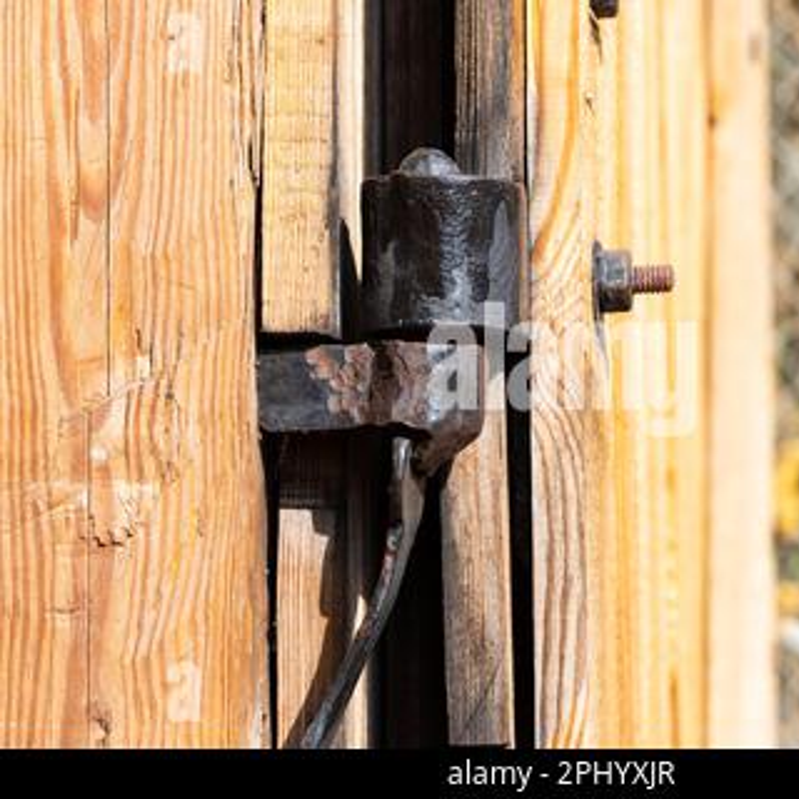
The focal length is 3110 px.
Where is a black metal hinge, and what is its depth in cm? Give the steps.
Pixel: (408, 355)
Edge pixels: (308, 745), (453, 166)
Apparent size = sqrt((453 - 308)^2 + (745 - 166)^2) = 597 px
Real size ≈ 25.7 cm
Depth = focal length * real size / apparent size = 3110 * 25.7 / 597 = 133.9 cm
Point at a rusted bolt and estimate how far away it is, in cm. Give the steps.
Pixel: (625, 280)
Edge pixels: (595, 278), (672, 283)
Apparent size = sqrt((672 - 595)^2 + (283 - 278)^2) = 77 px
Real size ≈ 3.7 cm
Depth = focal length * real size / apparent size = 3110 * 3.7 / 77 = 149.4 cm
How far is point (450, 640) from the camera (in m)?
1.367
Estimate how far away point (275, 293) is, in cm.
135.7
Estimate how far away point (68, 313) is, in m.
1.337
